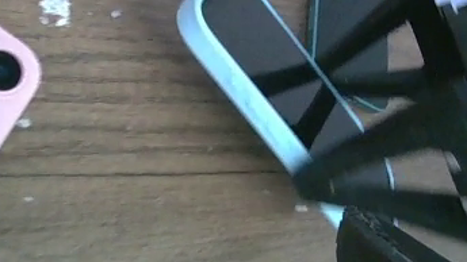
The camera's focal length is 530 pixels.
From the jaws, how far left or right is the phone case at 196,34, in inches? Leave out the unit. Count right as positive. 0.6
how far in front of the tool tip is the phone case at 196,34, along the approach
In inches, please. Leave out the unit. 4.6
